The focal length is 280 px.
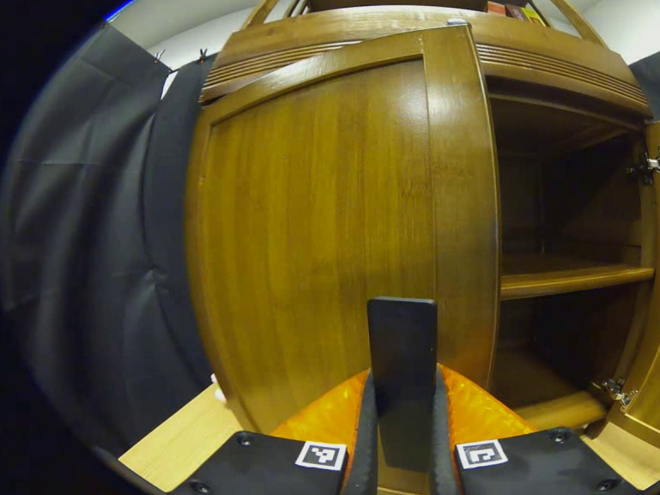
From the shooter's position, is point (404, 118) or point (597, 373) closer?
point (404, 118)

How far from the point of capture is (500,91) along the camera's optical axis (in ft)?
0.638

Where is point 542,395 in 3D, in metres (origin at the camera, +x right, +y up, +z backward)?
(0.354, -0.311, -0.310)

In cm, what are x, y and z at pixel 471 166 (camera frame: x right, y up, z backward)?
(6.9, 4.8, -11.9)

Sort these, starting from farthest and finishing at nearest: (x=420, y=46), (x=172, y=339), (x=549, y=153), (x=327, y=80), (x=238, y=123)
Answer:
(x=172, y=339)
(x=549, y=153)
(x=238, y=123)
(x=327, y=80)
(x=420, y=46)

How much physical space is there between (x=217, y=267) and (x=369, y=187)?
16.2 centimetres

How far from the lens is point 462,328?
12.4 cm

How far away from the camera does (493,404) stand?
0.258 feet

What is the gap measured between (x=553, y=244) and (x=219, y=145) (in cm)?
59.7

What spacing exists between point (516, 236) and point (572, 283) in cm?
35.7

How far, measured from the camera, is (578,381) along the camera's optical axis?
0.947 feet

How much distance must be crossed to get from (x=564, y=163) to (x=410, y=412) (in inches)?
21.28

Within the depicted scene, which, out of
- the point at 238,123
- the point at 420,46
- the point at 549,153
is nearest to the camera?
the point at 420,46

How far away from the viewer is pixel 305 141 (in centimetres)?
17.9

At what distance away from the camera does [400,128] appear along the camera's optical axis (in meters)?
0.145

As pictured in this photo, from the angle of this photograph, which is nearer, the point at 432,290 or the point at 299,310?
the point at 432,290

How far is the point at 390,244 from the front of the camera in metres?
0.153

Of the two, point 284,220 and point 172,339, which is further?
point 172,339

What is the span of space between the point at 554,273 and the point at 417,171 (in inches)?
9.14

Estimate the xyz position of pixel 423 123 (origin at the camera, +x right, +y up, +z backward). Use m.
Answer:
(0.050, 0.082, -0.137)

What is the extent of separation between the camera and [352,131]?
0.161 metres

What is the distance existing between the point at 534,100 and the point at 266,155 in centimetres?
27.1

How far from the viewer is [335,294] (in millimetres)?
174
